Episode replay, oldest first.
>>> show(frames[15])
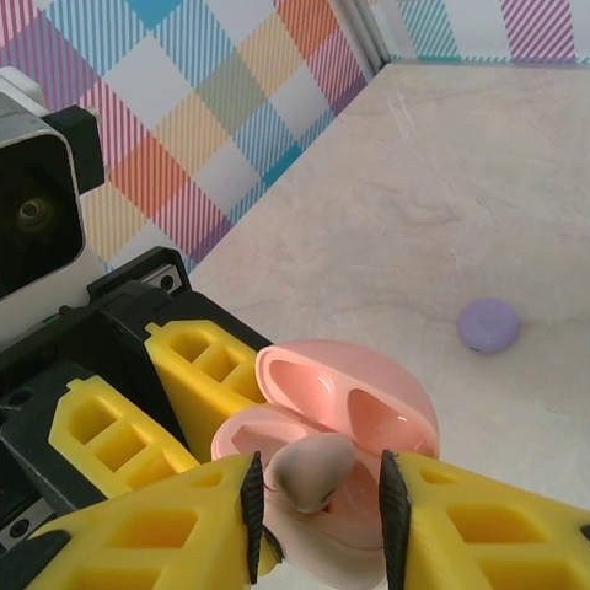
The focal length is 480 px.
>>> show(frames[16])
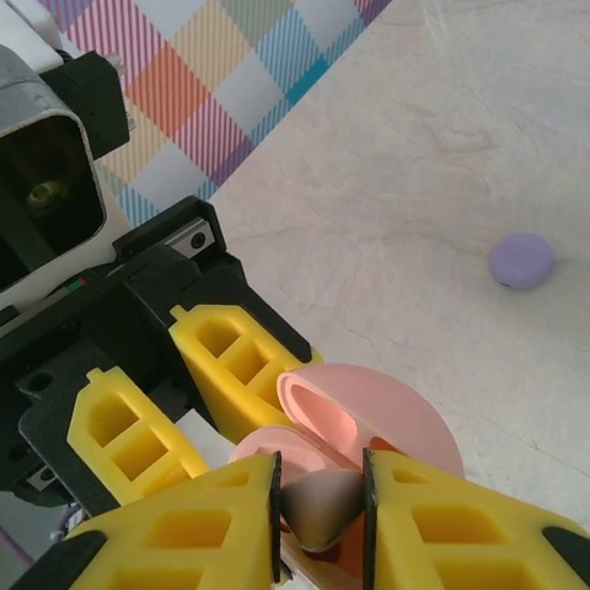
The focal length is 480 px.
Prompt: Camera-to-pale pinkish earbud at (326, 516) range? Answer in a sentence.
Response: Seen from the camera, the pale pinkish earbud at (326, 516) lies at a depth of 0.084 metres.

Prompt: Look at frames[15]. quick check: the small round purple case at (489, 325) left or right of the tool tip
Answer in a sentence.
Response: Measured against the claw, the small round purple case at (489, 325) lies right.

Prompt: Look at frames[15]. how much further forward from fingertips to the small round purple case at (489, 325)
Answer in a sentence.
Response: Counting only the direction the gripper points, the small round purple case at (489, 325) is ahead of the jaw tips by 0.280 metres.

